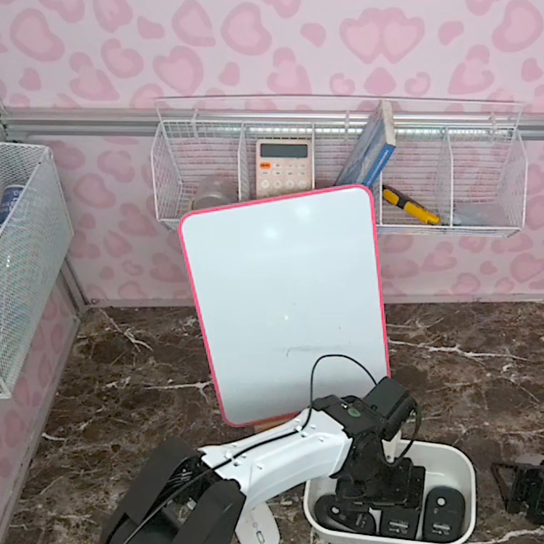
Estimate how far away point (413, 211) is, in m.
1.000
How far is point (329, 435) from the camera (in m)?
0.653
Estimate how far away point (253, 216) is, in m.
0.843
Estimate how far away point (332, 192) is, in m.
0.873
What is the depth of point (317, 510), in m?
0.914
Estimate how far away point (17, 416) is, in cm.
107.2
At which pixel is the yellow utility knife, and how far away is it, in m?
(414, 209), 1.001 m
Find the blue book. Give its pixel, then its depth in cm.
(371, 153), 89.2 cm
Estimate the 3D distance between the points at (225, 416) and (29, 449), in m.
0.383
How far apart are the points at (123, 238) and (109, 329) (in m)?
0.178
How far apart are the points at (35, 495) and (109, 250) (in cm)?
47.1
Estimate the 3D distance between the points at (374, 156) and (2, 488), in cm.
79.9
